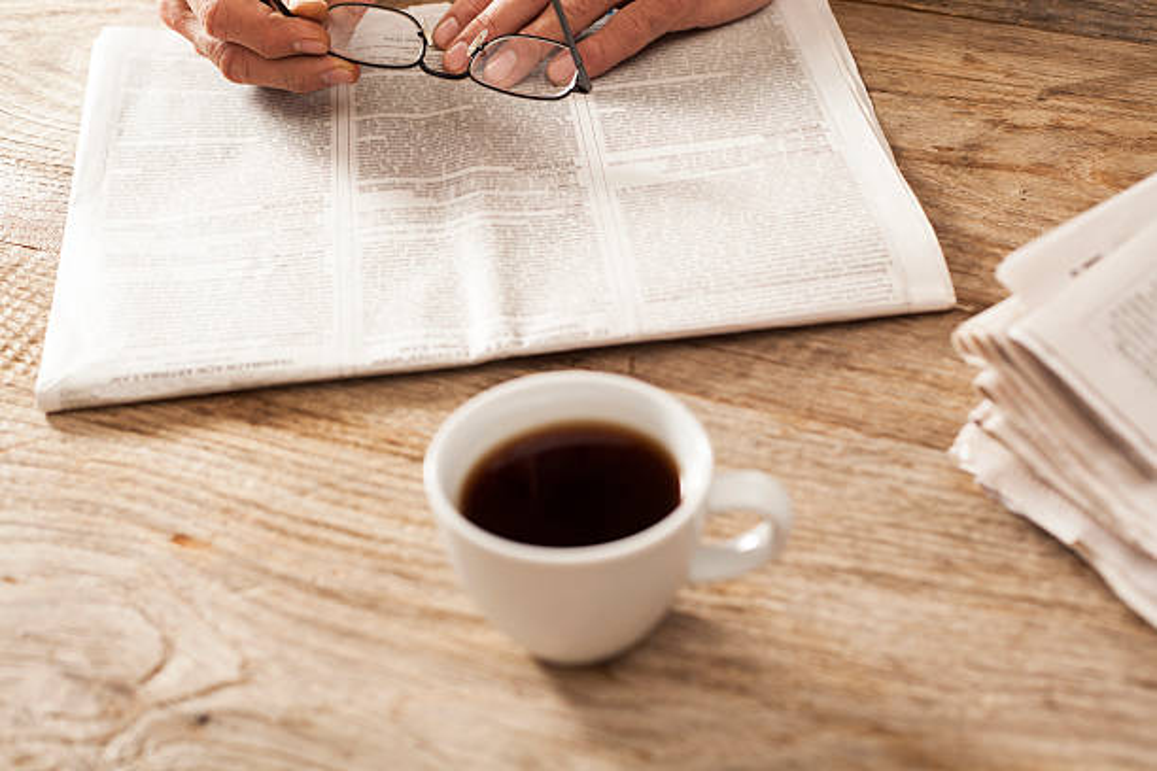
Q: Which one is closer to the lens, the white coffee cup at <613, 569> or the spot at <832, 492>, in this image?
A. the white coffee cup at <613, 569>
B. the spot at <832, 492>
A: A
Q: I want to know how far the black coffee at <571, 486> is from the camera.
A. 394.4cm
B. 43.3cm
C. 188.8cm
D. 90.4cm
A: B
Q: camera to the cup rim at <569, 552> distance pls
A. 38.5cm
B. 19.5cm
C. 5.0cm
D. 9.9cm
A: A
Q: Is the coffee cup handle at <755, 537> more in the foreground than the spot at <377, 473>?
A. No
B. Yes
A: B
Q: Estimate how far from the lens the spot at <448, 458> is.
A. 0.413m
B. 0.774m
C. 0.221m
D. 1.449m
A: A
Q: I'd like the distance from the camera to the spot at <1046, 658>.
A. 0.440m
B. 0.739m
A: A
